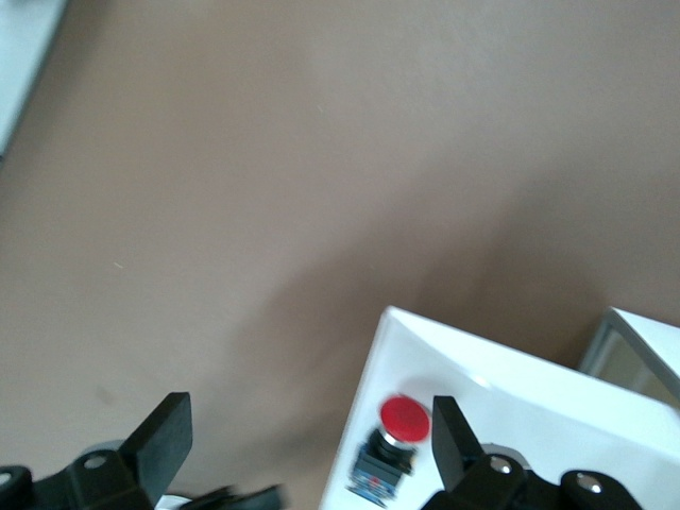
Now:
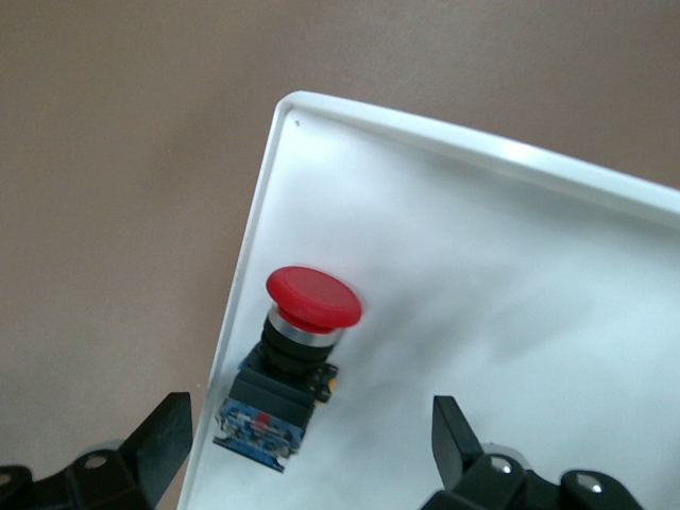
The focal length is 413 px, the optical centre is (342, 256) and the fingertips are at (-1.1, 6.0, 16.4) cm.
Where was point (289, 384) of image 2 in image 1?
[389, 464]
